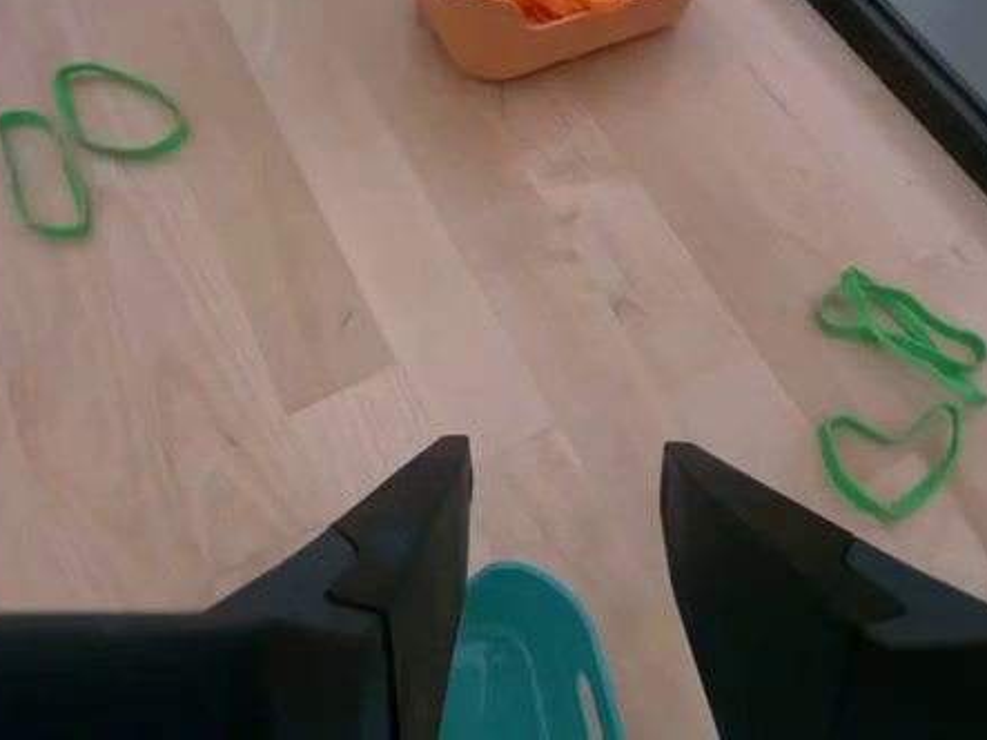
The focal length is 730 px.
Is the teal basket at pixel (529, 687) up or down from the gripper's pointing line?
down
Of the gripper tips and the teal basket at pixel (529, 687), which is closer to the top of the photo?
the gripper tips
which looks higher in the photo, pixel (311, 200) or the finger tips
pixel (311, 200)
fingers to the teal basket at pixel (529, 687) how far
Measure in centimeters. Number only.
16.4
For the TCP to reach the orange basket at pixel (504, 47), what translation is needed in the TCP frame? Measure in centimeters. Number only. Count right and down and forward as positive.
(-1.1, -6.5, 26.2)
